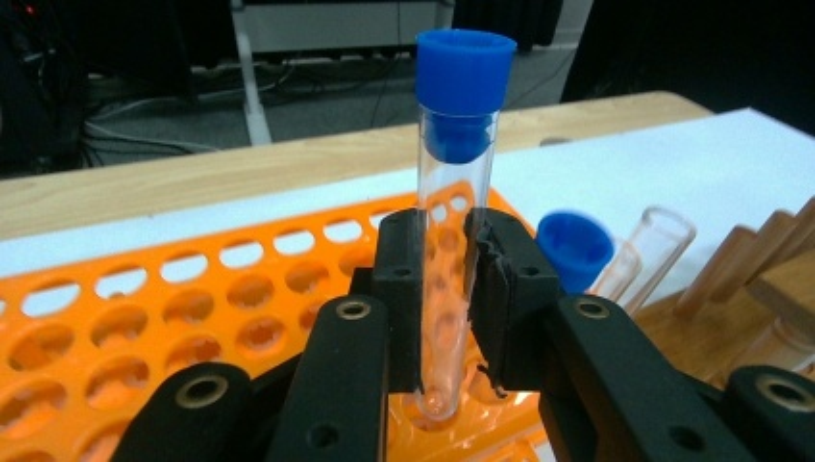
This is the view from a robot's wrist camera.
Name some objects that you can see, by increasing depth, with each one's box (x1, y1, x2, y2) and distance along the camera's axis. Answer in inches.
- blue cap: [415, 29, 515, 116]; 2.5 in
- blue cap: [534, 212, 613, 295]; 3.5 in
- wooden test tube rack: [634, 196, 815, 387]; 5.3 in
- orange test tube rack: [0, 194, 546, 462]; 5.5 in

